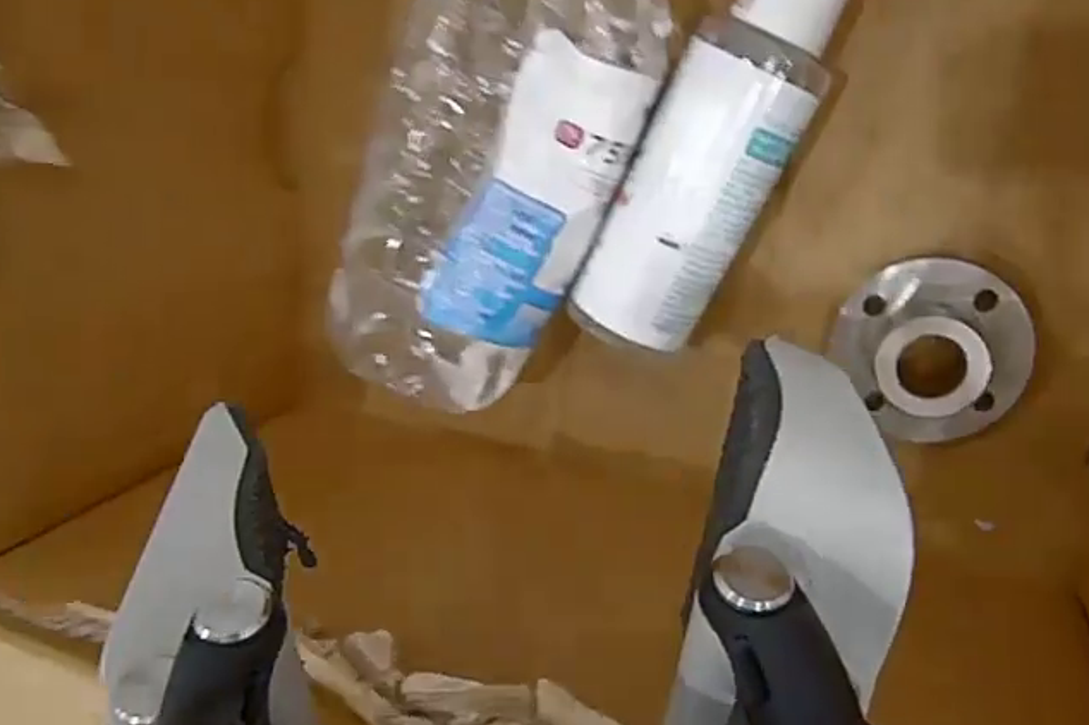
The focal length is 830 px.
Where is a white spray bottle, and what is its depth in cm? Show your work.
Position in the image: (751, 79)
Endpoints: (676, 72), (799, 138)
Span in the image = sqrt((799 - 676)^2 + (138 - 72)^2) = 140 px
Actual span ≈ 3.9 cm
Distance from the camera = focal length * actual span / span in the image = 830 * 3.9 / 140 = 23.1 cm
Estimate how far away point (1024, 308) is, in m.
0.233
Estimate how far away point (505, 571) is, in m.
0.249
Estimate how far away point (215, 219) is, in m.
0.278
